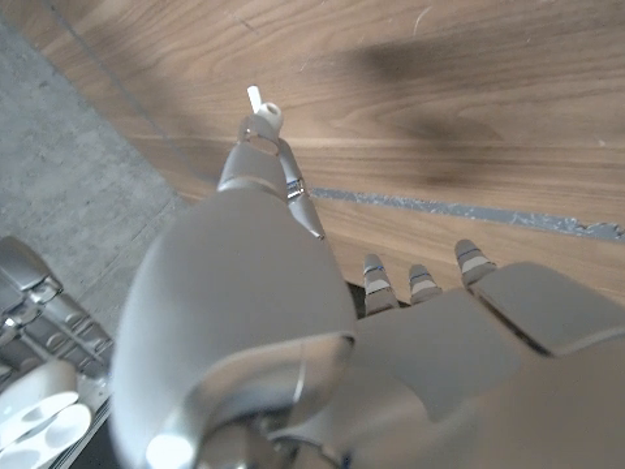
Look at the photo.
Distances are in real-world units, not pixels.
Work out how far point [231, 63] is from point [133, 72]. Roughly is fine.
roughly 0.24 m
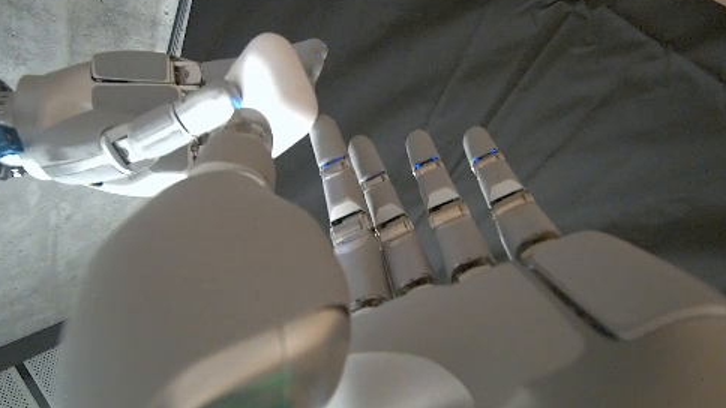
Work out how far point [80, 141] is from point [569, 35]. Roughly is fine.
roughly 0.55 m
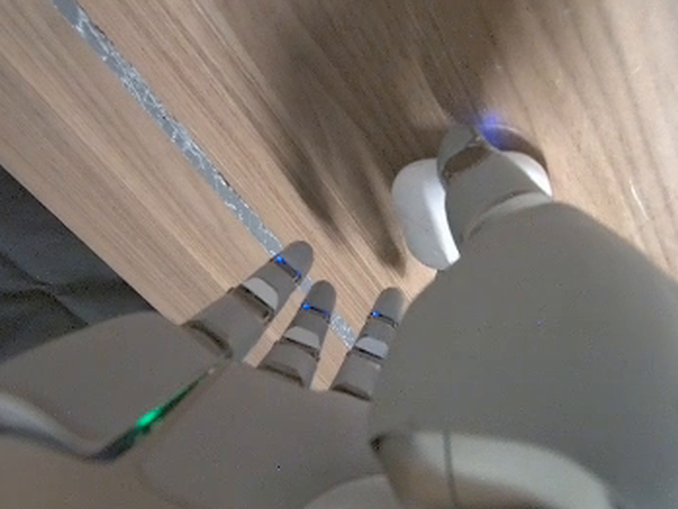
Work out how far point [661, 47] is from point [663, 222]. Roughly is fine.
roughly 0.04 m
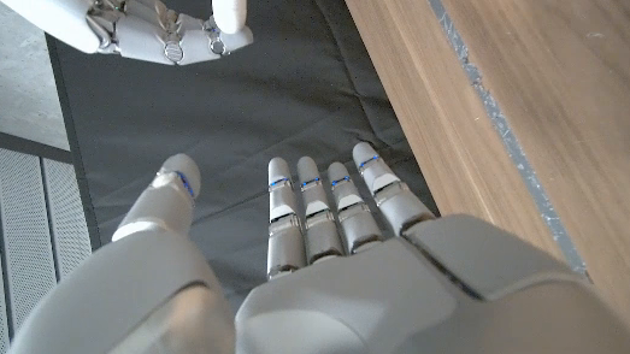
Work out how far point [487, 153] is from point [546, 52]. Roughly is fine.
roughly 0.12 m
